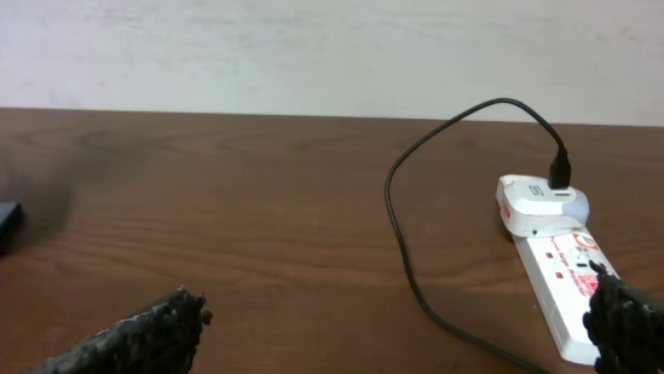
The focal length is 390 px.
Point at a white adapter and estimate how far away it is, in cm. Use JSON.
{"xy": [544, 214], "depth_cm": 32.8}
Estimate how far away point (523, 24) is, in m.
0.528
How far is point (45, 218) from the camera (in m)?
0.388
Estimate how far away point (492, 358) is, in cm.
26.4
